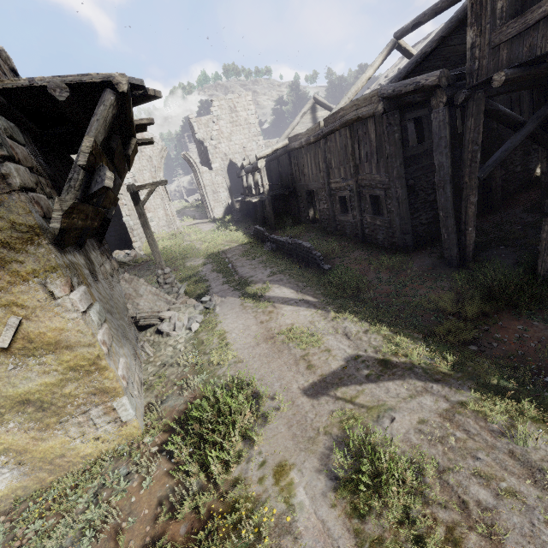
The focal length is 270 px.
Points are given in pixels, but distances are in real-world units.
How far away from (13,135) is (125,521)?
6.19 m

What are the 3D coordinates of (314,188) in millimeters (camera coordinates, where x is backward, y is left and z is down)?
(-16281, -2417, -5062)

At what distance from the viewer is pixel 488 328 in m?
5.95

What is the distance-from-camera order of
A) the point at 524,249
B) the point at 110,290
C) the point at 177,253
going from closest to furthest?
the point at 110,290, the point at 524,249, the point at 177,253

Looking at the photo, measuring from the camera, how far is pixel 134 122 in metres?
7.05

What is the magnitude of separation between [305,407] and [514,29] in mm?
9427

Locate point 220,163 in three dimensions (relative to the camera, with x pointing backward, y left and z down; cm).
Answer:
(-2798, 547, -1124)

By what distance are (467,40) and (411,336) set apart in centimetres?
777

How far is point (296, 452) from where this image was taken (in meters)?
4.19

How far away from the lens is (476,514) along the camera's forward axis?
308 cm

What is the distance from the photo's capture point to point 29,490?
4691mm

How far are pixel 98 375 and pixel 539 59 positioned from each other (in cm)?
1131

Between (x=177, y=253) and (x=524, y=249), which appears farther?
(x=177, y=253)

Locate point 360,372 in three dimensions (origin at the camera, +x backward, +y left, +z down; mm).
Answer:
(-5441, -1726, 1947)

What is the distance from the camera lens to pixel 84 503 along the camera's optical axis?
4.35 metres

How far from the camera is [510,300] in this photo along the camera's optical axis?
656 cm

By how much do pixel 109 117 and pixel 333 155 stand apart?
35.9 feet

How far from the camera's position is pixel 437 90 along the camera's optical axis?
7.96 metres

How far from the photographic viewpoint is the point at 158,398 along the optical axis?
626cm

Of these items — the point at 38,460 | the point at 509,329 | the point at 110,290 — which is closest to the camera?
the point at 38,460

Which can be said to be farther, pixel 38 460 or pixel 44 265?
pixel 38 460

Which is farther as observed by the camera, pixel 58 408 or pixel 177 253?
pixel 177 253

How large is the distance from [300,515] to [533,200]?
14040 mm
